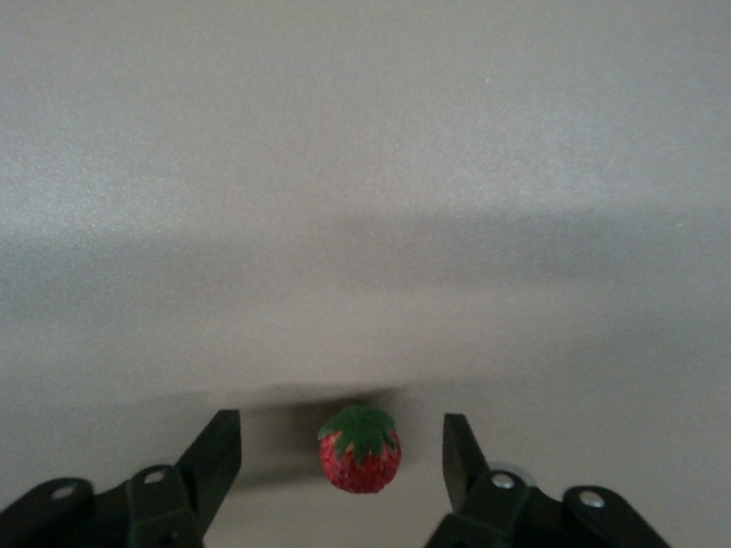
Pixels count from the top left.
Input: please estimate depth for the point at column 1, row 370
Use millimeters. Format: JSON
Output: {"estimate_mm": 162}
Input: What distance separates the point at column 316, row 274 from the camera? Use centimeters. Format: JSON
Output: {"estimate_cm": 17}
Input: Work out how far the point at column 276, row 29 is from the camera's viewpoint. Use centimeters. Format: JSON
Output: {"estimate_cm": 16}
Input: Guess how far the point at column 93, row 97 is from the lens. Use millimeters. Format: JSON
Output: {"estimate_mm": 154}
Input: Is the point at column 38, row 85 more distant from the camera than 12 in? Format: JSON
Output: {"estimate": false}
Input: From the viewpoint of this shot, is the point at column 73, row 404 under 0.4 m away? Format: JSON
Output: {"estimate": true}
